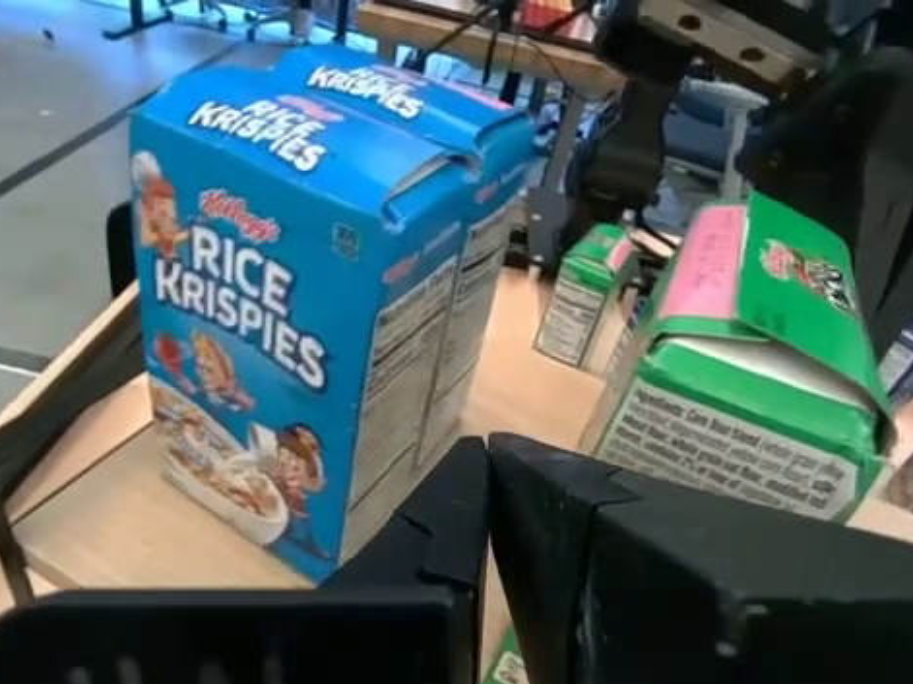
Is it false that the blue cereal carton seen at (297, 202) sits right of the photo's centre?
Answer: yes
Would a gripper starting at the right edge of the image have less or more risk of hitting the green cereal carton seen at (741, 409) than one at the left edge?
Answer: more
